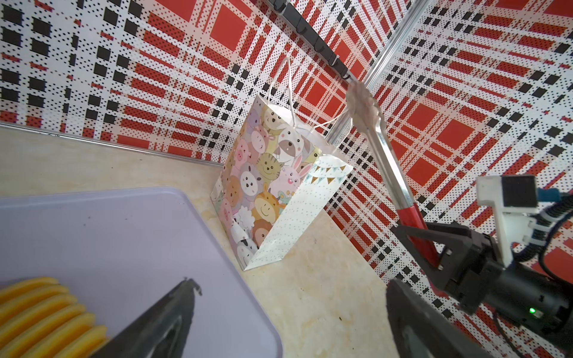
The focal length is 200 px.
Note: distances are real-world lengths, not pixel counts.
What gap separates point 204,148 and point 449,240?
25.55 inches

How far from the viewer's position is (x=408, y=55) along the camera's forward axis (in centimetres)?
75.6

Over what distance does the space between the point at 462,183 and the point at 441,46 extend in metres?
0.45

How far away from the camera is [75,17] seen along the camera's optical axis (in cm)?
35.9

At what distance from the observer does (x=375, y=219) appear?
2.504 feet

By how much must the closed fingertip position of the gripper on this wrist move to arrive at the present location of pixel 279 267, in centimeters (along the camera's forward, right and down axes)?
(36.2, -2.5, 14.0)

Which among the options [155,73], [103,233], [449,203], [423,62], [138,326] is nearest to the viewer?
[138,326]

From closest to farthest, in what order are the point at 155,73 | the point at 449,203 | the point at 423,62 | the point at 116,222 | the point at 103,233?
the point at 103,233
the point at 116,222
the point at 155,73
the point at 449,203
the point at 423,62

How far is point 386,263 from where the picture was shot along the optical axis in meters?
0.72

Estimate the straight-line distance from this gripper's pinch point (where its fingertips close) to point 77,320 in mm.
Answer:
250

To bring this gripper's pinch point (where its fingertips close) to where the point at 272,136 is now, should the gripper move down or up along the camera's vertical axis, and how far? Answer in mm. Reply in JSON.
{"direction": "up", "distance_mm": 118}

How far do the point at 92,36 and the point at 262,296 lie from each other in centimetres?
56.3

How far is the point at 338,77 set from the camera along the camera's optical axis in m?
0.75

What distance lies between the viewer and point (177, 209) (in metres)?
0.42

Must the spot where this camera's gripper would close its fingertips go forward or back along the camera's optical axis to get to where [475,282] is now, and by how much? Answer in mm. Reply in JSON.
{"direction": "forward", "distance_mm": 117}

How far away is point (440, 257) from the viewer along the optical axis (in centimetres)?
25.6

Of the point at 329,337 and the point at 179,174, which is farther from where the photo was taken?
the point at 179,174

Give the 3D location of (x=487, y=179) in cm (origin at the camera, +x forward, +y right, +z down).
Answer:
(22.1, 21.6, 0.2)

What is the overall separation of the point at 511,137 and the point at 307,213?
61.3 cm

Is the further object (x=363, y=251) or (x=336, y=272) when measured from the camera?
(x=363, y=251)

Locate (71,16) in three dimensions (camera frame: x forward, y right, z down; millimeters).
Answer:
(357, -388, -266)

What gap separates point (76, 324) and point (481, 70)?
98.9 cm

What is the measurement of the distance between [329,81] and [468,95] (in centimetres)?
43.3

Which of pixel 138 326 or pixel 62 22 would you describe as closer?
pixel 138 326

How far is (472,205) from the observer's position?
0.59 metres

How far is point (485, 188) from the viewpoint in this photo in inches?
8.74

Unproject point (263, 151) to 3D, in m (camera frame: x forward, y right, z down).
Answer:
(0.367, -0.050, -0.043)
